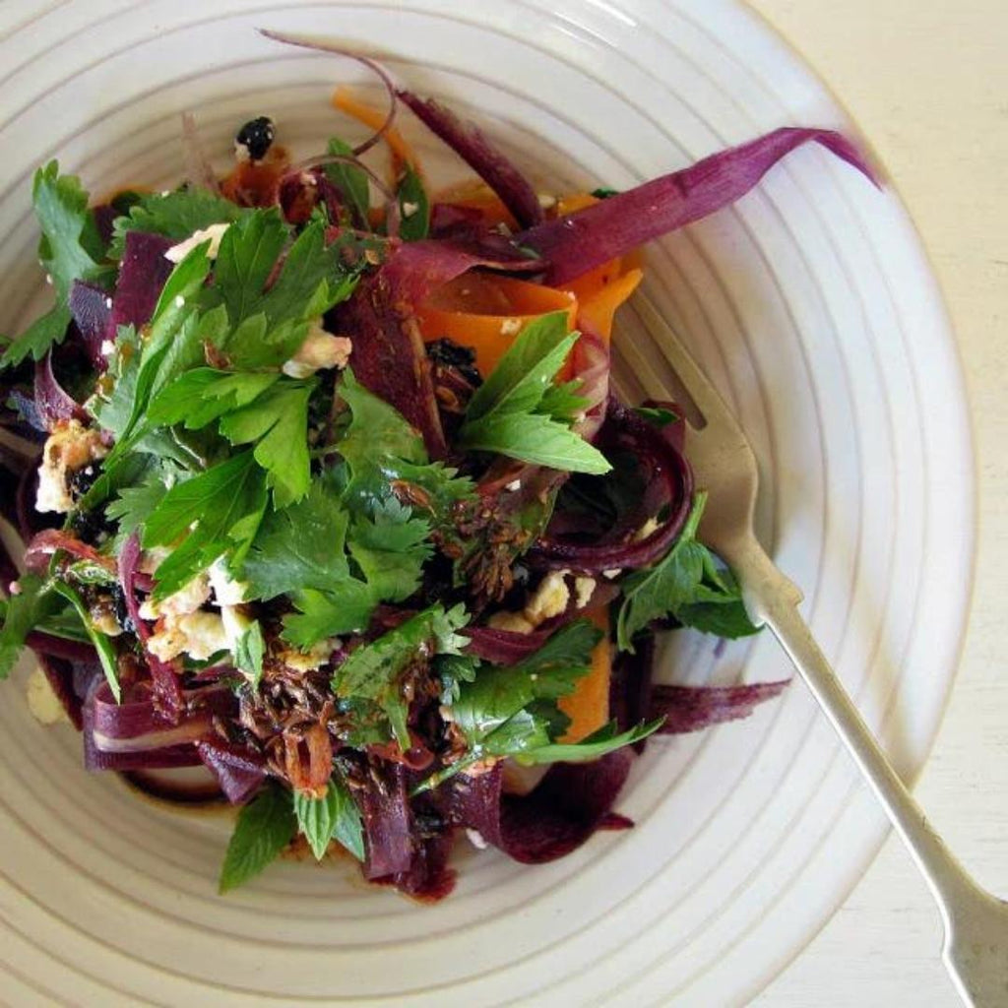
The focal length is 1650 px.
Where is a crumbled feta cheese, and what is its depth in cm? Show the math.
Position in the image: (66, 464)
Opposite edges: (41, 510), (83, 426)
Size in pixels = √((83 − 41)² + (510 − 426)²) = 94 px
Physical size ≈ 2.0 cm
Distance = focal length × physical size / size in pixels = 1650 × 2.0 / 94 = 35.1 cm
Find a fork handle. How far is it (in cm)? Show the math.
Position in the image: (866, 750)
Opposite edges: (745, 548), (1003, 992)
Size in pixels = √((1003 − 745)² + (992 − 548)²) = 514 px
Physical size ≈ 11.3 cm
Distance = focal length × physical size / size in pixels = 1650 × 11.3 / 514 = 36.3 cm
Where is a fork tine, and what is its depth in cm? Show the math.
Position in the image: (685, 367)
Opposite edges: (635, 296), (736, 436)
Size in pixels = √((736 − 635)² + (436 − 296)²) = 173 px
Physical size ≈ 4.0 cm
Distance = focal length × physical size / size in pixels = 1650 × 4.0 / 173 = 38.2 cm
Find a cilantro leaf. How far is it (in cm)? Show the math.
Position in the image: (533, 405)
Opposite edges: (529, 326), (535, 463)
Size in pixels = √((535 − 529)² + (463 − 326)²) = 137 px
Physical size ≈ 2.9 cm
Distance = focal length × physical size / size in pixels = 1650 × 2.9 / 137 = 34.9 cm
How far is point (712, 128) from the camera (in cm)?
37.2
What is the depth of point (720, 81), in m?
0.37
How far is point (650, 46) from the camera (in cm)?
36.8
